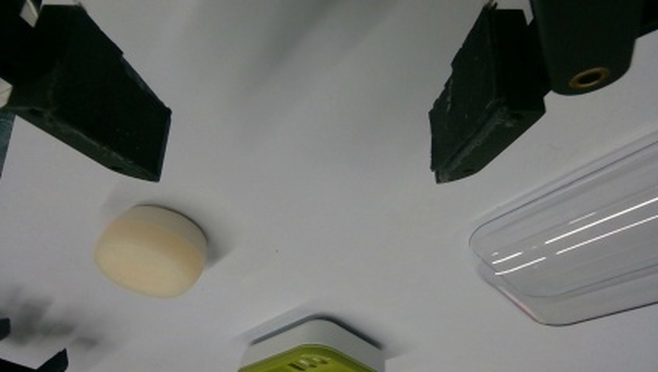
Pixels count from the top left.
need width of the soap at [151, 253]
6.5cm

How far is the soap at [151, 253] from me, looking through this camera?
20.8cm

